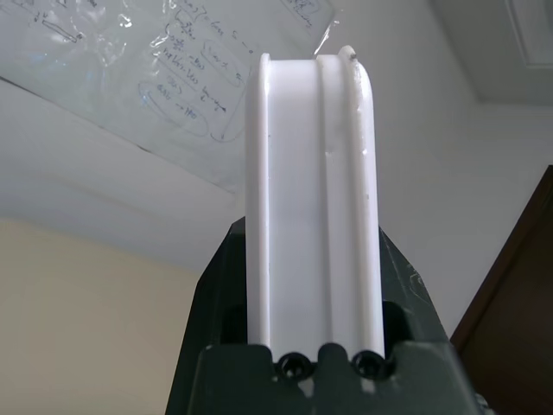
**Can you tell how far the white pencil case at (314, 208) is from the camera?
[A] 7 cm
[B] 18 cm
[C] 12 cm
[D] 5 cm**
[A] 7 cm

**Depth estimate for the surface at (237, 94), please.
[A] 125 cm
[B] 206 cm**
[A] 125 cm

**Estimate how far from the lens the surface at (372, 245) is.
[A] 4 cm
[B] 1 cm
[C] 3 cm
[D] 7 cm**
[D] 7 cm

